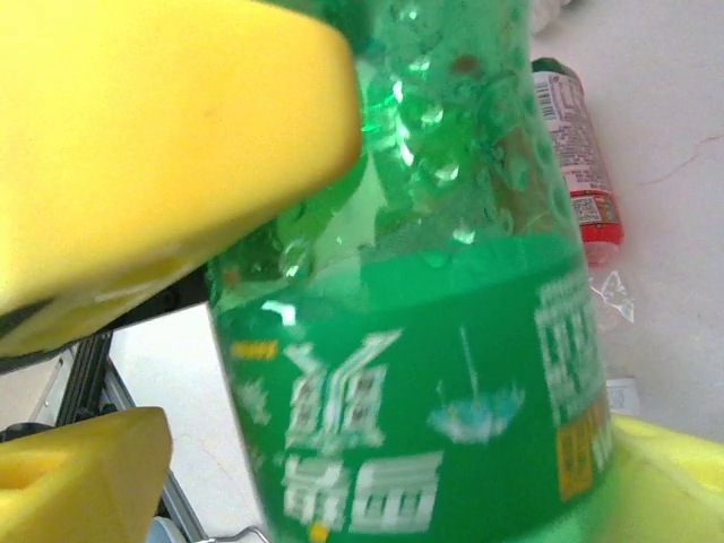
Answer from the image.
Input: If I'm looking through this camera, how far away is the spot at pixel (682,298)?
Output: 9.3 in
Input: closer to camera: the spot at pixel (253,112) or the spot at pixel (672,489)?
Output: the spot at pixel (253,112)
Input: What's the range from the camera to the spot at pixel (592,141)?
Output: 9.7 in
Input: So how far away from us is the spot at pixel (653,336) in this picture?
Output: 9.4 in
Input: What's the length of the vector from the spot at pixel (653,336) to the spot at pixel (253,112)?
Output: 10.4 in
Input: What distance is there between the spot at pixel (600,312) and the spot at pixel (682,298)?
Output: 1.6 in
